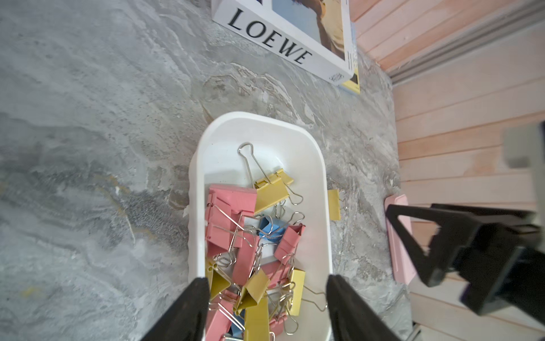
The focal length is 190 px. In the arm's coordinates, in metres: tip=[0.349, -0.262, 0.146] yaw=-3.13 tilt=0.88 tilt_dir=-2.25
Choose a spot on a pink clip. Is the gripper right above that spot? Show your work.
Pink clip: at (286, 247)
Going straight down, the gripper lands at: (207, 252)
Offset right in the picture ~ 0.110 m
Offset up in the picture ~ -0.011 m, after correcting for the viewing angle (in raw pixels, the point is above the landing spot)
Picture right, in the arm's axes = (cos(yaw), sin(yaw)) = (cos(-3.13), sin(-3.13)) = (-1.000, -0.012)
Picture up, in the arm's axes = (-sin(yaw), cos(yaw)) = (0.012, -1.000)
Move = offset right * picture right + offset up * picture up = 0.110 * (-1.000, -0.012) + (-0.011) * (0.012, -1.000) = (-0.110, 0.010) m
Target = tip + move = (0.349, -0.262) + (-0.110, 0.010) = (0.239, -0.252) m
Length of the move = sqrt((-0.110)**2 + 0.010**2) = 0.110 m
Lined up (within 0.02 m)? 0.110 >= 0.02, so no
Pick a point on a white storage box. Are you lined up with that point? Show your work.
White storage box: at (286, 148)
Going straight down, the gripper lands at: (207, 252)
Offset right in the picture ~ 0.100 m
Offset up in the picture ~ 0.105 m
Picture right, in the arm's axes = (cos(yaw), sin(yaw)) = (cos(-3.13), sin(-3.13)) = (-1.000, -0.012)
Picture up, in the arm's axes = (-sin(yaw), cos(yaw)) = (0.012, -1.000)
Move = offset right * picture right + offset up * picture up = 0.100 * (-1.000, -0.012) + 0.105 * (0.012, -1.000) = (-0.099, -0.106) m
Target = tip + move = (0.349, -0.262) + (-0.099, -0.106) = (0.250, -0.368) m
Length of the move = sqrt((-0.099)**2 + (-0.106)**2) = 0.145 m
Lined up (within 0.02 m)? 0.145 >= 0.02, so no
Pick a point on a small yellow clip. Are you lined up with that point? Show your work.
Small yellow clip: at (254, 289)
Going straight down, the gripper lands at: (207, 252)
Offset right in the picture ~ 0.054 m
Offset up in the picture ~ -0.041 m
Picture right, in the arm's axes = (cos(yaw), sin(yaw)) = (cos(-3.13), sin(-3.13)) = (-1.000, -0.012)
Picture up, in the arm's axes = (-sin(yaw), cos(yaw)) = (0.012, -1.000)
Move = offset right * picture right + offset up * picture up = 0.054 * (-1.000, -0.012) + (-0.041) * (0.012, -1.000) = (-0.054, 0.040) m
Target = tip + move = (0.349, -0.262) + (-0.054, 0.040) = (0.295, -0.222) m
Length of the move = sqrt((-0.054)**2 + 0.040**2) = 0.067 m
Lined up (within 0.02 m)? 0.067 >= 0.02, so no
